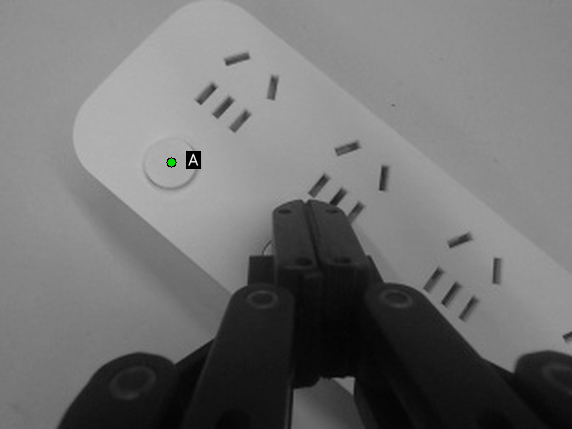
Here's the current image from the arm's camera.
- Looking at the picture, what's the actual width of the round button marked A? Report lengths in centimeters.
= 1.4
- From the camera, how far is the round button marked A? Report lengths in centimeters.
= 10.9
